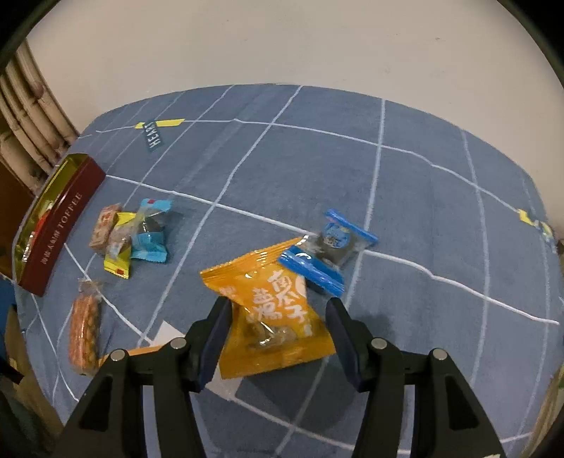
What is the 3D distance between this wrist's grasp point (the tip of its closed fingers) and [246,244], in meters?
0.053

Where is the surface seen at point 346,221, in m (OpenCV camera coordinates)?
(0.051, -0.016, 0.156)

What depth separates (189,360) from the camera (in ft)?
0.224

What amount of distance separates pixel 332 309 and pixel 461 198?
177mm

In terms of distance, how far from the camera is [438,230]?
143mm

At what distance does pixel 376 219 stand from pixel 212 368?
0.147 m

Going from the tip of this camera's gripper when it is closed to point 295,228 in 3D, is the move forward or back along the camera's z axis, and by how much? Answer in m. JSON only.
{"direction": "forward", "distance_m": 0.031}

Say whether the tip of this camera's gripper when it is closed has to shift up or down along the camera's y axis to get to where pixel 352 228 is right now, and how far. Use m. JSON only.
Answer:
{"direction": "up", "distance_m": 0.047}

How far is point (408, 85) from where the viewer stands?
197mm

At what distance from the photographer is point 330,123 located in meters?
0.216

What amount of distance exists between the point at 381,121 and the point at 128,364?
30.6cm

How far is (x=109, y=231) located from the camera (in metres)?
0.164

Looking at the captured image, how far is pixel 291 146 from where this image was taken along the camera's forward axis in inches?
8.04

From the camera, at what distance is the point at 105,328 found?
0.459ft

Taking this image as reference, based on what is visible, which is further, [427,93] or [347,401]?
[427,93]

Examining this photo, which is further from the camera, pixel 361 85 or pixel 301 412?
pixel 361 85

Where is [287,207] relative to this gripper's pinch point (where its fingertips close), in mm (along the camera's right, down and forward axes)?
(7, -65, 41)

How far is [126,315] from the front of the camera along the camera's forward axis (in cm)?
14.4

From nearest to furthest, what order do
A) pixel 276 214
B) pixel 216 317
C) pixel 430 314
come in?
pixel 216 317
pixel 430 314
pixel 276 214

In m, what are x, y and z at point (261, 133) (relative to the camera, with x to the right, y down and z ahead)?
(-0.019, -0.124, 0.222)

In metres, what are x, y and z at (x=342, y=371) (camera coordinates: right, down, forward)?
(0.039, 0.078, 0.111)

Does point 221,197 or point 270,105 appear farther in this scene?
point 270,105

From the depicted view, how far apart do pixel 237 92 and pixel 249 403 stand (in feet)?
1.293

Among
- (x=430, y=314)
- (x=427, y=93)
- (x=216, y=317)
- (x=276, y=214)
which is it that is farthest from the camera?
(x=427, y=93)

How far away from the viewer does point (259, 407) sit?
10.7 centimetres

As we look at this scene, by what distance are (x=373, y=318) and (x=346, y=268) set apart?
3.8cm

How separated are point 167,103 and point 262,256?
418 millimetres
